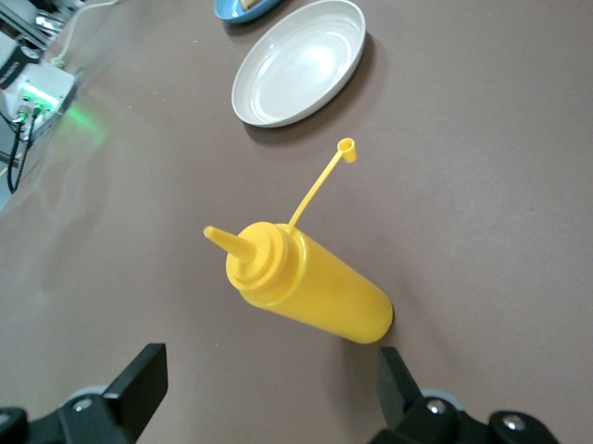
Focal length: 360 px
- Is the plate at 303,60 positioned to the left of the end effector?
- no
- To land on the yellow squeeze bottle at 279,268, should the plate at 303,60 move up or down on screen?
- down
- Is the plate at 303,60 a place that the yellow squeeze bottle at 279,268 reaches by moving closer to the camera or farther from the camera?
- farther
